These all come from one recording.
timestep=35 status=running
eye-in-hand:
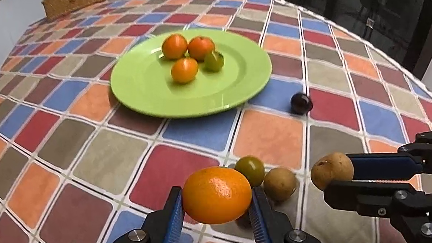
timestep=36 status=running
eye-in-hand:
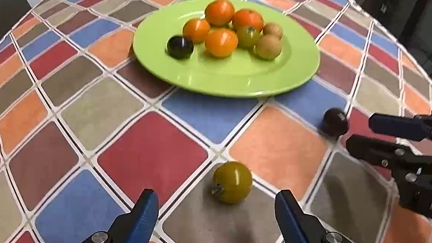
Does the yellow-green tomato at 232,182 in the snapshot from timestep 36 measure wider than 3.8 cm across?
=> No.
